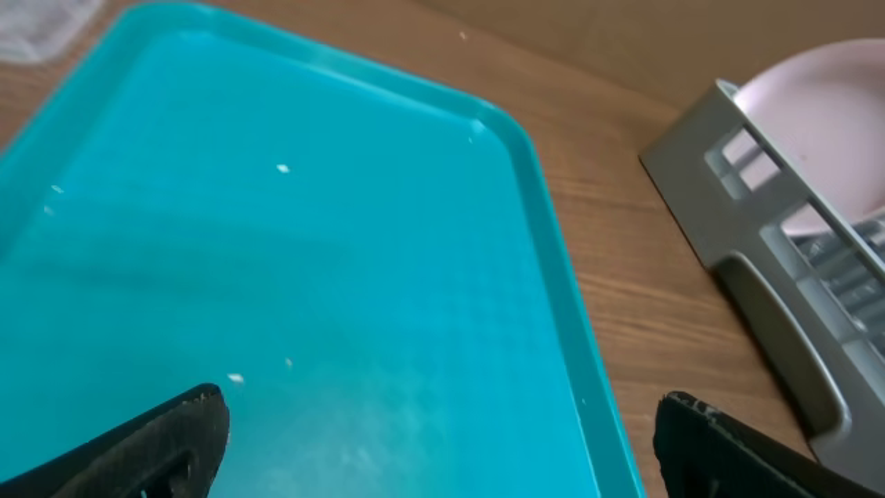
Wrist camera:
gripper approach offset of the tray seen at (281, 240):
6 inches
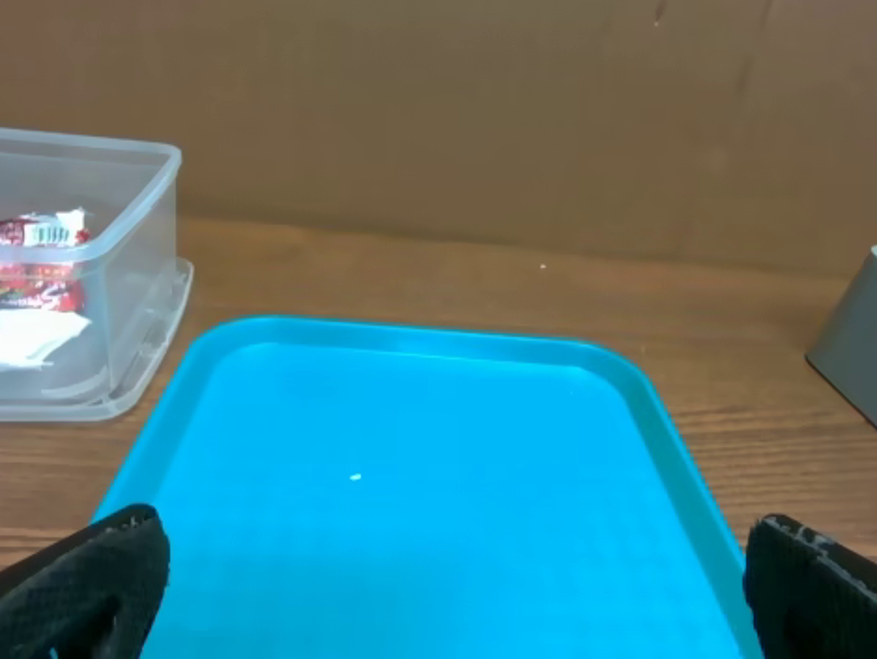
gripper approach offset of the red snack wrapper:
8 inches
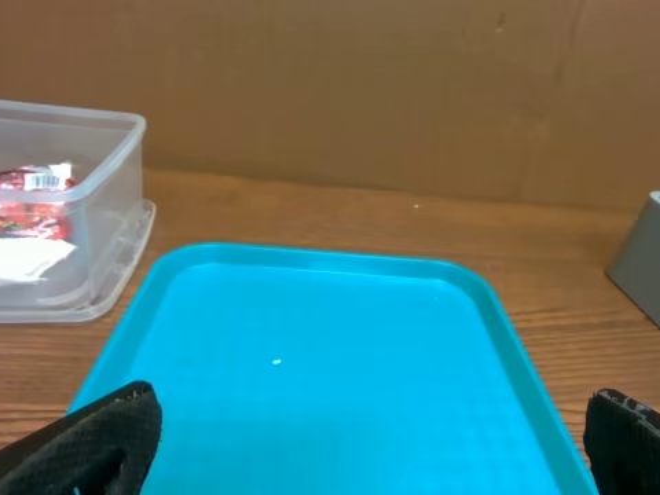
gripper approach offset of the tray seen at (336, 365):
7 inches
